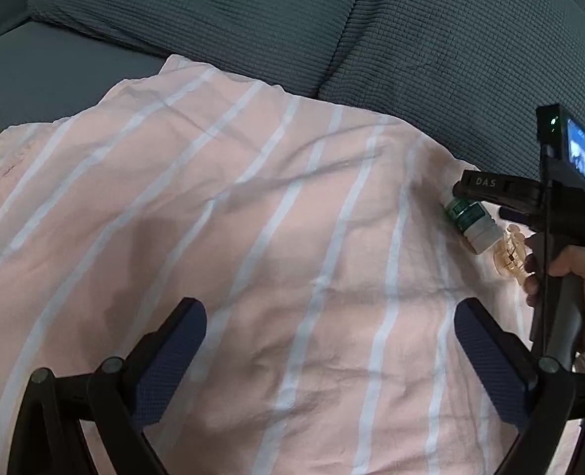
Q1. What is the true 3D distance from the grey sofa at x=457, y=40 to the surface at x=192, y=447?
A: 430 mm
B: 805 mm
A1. A

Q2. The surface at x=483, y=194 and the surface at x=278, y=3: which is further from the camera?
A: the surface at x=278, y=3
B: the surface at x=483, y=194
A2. A

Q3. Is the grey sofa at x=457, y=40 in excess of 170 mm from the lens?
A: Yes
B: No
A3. A

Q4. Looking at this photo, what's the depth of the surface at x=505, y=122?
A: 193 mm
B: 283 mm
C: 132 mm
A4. B

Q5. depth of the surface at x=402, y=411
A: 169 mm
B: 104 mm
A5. A

